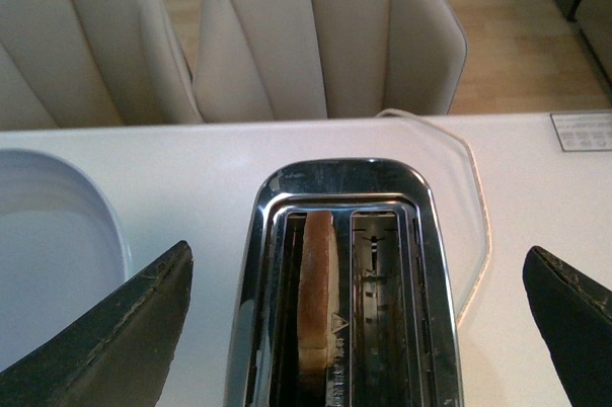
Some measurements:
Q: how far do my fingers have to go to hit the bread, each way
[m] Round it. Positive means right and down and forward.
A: [-0.01, 0.13, 0.11]
